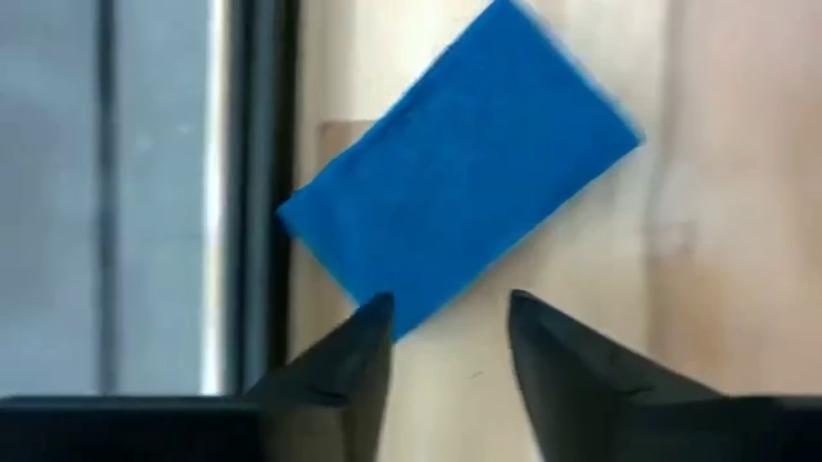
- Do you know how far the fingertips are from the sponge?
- approx 4.1 cm
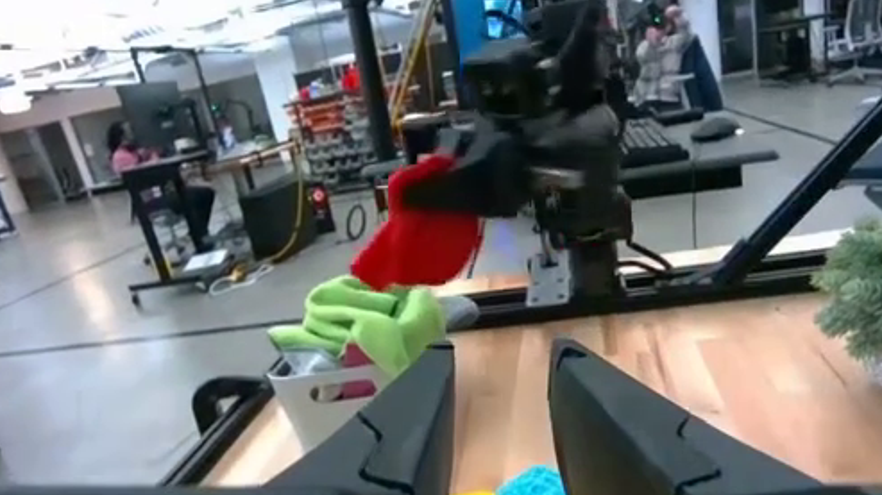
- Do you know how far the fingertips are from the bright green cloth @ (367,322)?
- approx 36.0 cm
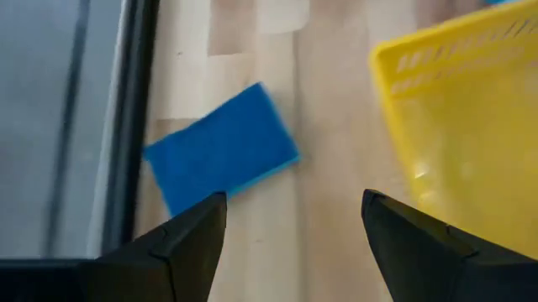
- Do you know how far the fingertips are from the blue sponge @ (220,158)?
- approx 9.1 cm
